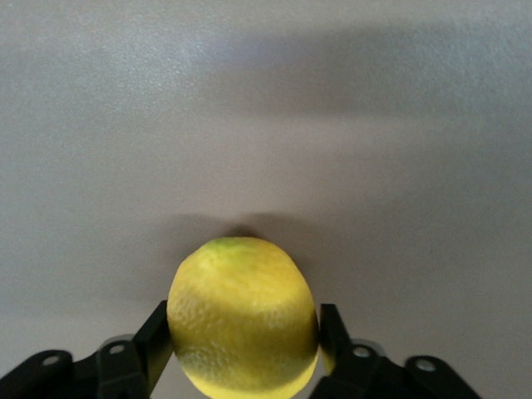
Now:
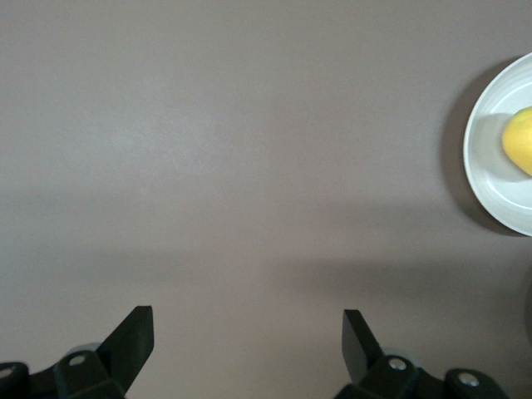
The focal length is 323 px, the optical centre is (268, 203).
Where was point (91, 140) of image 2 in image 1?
out of view
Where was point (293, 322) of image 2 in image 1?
out of view
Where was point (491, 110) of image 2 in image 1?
out of view
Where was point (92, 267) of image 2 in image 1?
out of view
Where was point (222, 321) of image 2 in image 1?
out of view
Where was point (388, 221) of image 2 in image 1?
out of view
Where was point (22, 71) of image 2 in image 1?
out of view
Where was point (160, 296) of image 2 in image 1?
out of view
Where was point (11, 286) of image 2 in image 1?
out of view
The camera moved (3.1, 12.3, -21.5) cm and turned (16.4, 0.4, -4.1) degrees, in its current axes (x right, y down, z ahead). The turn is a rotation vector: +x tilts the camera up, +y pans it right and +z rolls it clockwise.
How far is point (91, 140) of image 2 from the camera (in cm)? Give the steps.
In image 1: out of view, so can't triangulate
Depth ~ 37.5 cm
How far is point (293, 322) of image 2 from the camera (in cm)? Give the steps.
In image 1: out of view, so can't triangulate
Depth ~ 38.4 cm
